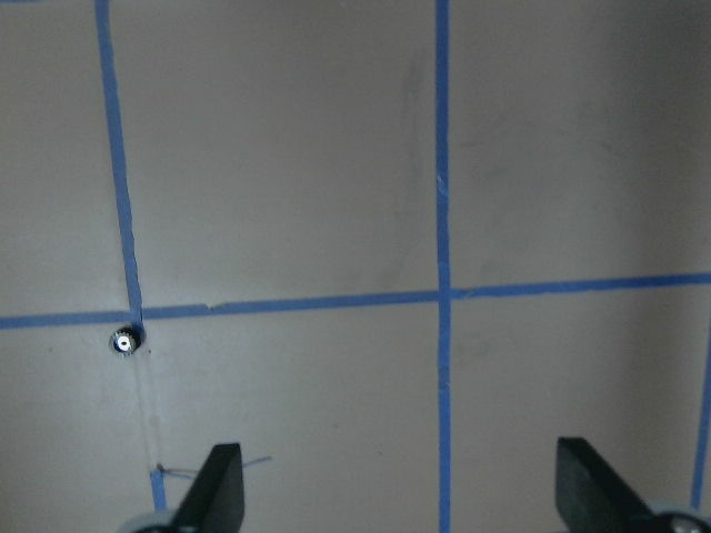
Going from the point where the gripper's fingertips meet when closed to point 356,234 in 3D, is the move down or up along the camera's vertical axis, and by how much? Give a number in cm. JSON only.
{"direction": "up", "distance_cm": 8.4}

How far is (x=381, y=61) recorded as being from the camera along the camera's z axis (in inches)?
15.02

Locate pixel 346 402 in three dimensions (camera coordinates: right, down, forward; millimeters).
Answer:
(-9, 113, 435)

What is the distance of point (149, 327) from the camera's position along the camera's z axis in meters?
0.41

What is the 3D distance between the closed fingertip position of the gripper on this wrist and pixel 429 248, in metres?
0.27

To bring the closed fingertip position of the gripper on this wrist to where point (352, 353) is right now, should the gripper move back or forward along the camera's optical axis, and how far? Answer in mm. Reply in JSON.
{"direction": "forward", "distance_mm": 266}

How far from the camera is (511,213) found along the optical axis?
16.23 inches

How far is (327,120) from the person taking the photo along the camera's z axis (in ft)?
1.27

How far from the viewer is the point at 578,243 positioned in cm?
42.1

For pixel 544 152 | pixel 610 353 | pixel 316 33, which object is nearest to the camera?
pixel 316 33

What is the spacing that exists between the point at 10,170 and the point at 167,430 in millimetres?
234

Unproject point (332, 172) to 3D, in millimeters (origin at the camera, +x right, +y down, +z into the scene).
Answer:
(-18, -73, 395)

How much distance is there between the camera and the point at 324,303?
0.42 m

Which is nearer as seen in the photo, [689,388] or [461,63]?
[461,63]

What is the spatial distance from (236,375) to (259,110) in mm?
211

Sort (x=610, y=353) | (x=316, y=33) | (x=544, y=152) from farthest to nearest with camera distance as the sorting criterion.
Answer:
(x=610, y=353)
(x=544, y=152)
(x=316, y=33)

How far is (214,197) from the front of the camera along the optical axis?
0.39 metres

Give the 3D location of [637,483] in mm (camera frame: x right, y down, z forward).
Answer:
(258, 199, 473)

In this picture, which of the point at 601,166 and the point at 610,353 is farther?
the point at 610,353

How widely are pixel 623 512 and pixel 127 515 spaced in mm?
446

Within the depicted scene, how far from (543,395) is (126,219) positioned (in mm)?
372

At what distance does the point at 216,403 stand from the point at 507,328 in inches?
9.83

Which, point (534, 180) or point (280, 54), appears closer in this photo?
point (280, 54)

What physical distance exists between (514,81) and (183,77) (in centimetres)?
24.6

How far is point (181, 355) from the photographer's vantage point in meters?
0.42

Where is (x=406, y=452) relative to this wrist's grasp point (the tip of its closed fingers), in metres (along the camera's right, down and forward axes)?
(0.031, 0.103, 0.288)

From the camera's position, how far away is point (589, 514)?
124 millimetres
